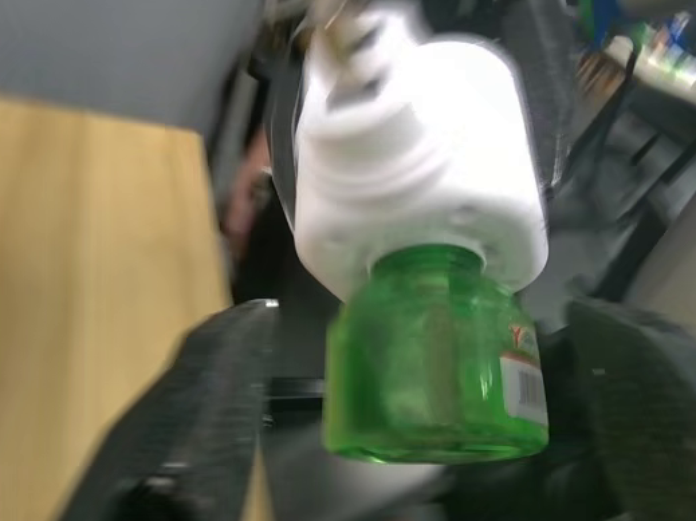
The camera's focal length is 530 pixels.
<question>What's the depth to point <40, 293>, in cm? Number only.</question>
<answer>36.0</answer>
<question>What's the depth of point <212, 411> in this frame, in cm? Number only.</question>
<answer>6.6</answer>
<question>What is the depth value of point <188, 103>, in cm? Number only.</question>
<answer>85.2</answer>
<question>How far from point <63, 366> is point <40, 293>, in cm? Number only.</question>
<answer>6.0</answer>
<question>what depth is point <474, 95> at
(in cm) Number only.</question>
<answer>9.1</answer>
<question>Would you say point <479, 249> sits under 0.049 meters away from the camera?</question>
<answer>no</answer>
